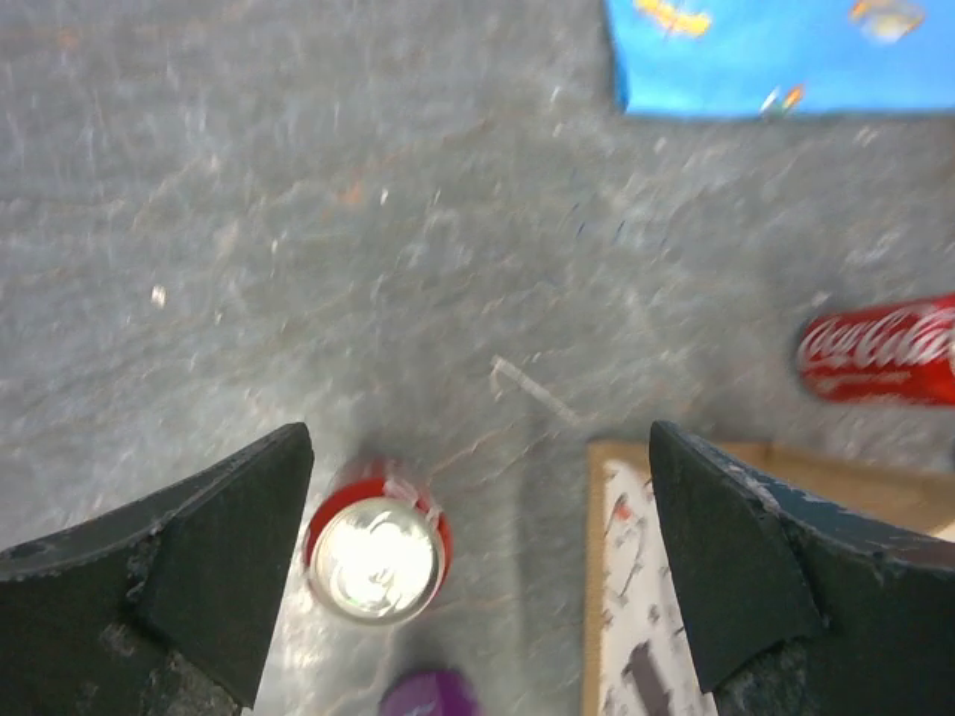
* **sideways offset of the red aluminium cola can near (881, 354) from fingertips:** 23 cm right
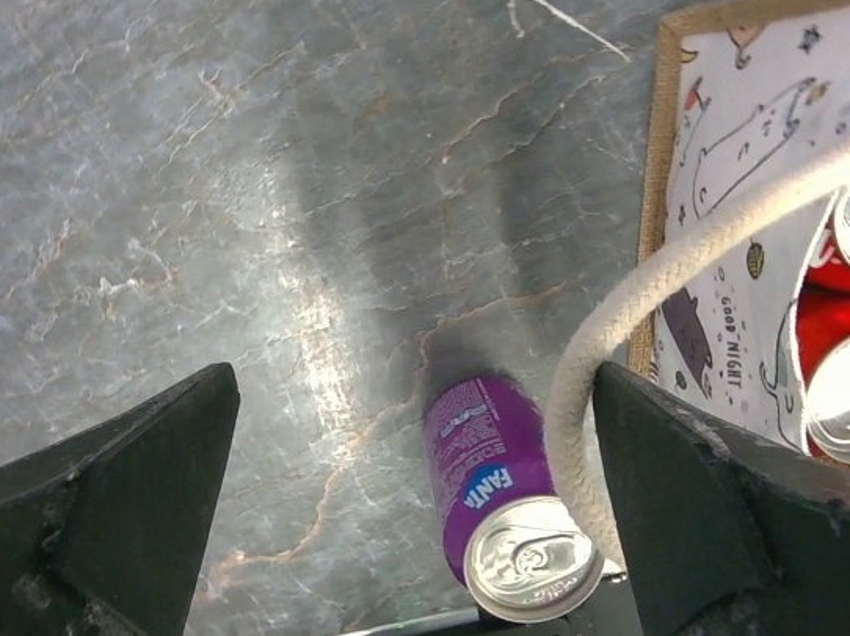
* **sideways offset of the can near (516, 550) from fingertips:** 4 cm right
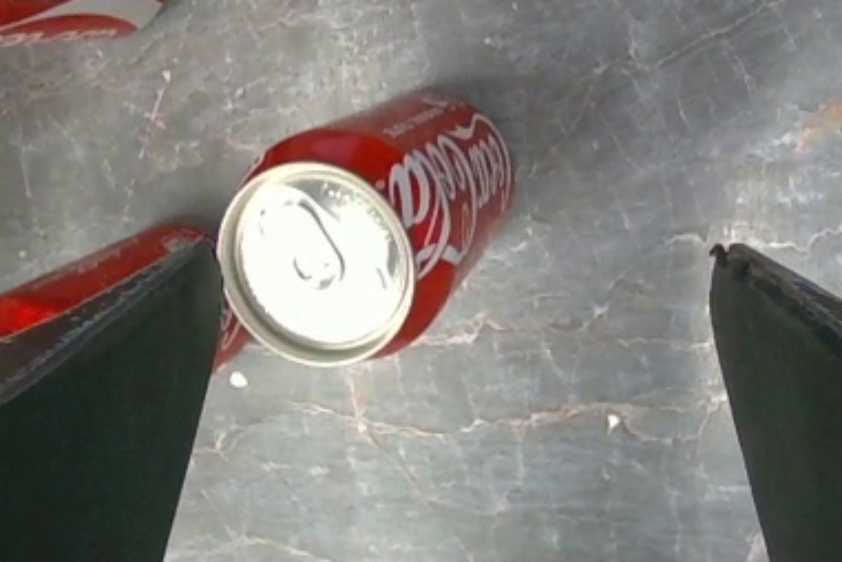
* **sideways offset of the red can near (34, 295) from fingertips:** 13 cm left
